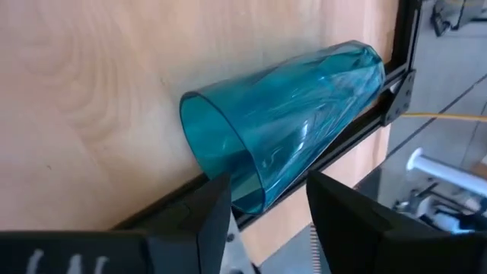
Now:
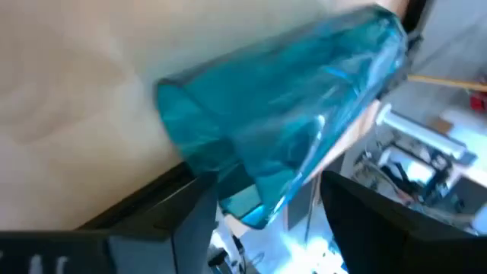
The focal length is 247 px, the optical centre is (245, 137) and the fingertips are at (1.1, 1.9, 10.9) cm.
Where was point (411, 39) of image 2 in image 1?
[401, 70]
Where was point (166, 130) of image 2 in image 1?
[187, 141]
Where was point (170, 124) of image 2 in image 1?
[190, 135]
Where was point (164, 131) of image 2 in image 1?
[185, 142]
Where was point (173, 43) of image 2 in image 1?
[194, 71]
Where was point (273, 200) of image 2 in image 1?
[269, 183]
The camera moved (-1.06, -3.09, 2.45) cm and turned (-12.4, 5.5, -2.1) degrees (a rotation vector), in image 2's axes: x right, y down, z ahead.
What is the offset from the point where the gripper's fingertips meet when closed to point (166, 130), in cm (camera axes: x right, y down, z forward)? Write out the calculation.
Same point in image 1: (187, 141)
Lens distortion: small
Corrected for the turn = (187, 141) rotated by (12.4, -5.5, 2.1) degrees = (161, 83)
Parallax in y = 83 - 130 = -47 px
Pixels from centre = 83 - 137 = -54 px
Depth = (focal length × move down - pixels from centre × move ahead) / parallax = (247 × (-3.09) - (-54) × 2.45) / (-47) = (-763.23 - (-132.3)) / (-47) = -630.93 / (-47) = 13.4 cm
Right of the camera = (x - centre x) × depth / focal length = (166 - 245) × 13.4 / 247 = -4.3 cm
Down from the camera = (y - centre y) × depth / focal length = (130 - 137) × 13.4 / 247 = -0.4 cm
Offset = (right, down, depth) - fingertips = (-4.3, -0.4, 13.4) - (1.1, 1.9, 10.9) = (-5.4, -2.3, 2.5) cm
Between the fingers? no
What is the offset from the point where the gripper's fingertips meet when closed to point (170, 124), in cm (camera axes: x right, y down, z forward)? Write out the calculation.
Same point in image 1: (190, 135)
Lens distortion: small
Corrected for the turn = (190, 135) rotated by (12.4, -5.5, 2.1) degrees = (164, 77)
Parallax in y = 77 - 124 = -47 px
Pixels from centre = 77 - 137 = -60 px
Depth = (focal length × move down - pixels from centre × move ahead) / parallax = (247 × (-3.09) - (-60) × 2.45) / (-47) = (-763.23 - (-147)) / (-47) = -616.23 / (-47) = 13.1 cm
Right of the camera = (x - centre x) × depth / focal length = (170 - 245) × 13.1 / 247 = -4.0 cm
Down from the camera = (y - centre y) × depth / focal length = (124 - 137) × 13.1 / 247 = -0.7 cm
Offset = (right, down, depth) - fingertips = (-4.0, -0.7, 13.1) - (1.1, 1.9, 10.9) = (-5.1, -2.6, 2.2) cm
Between the fingers? no
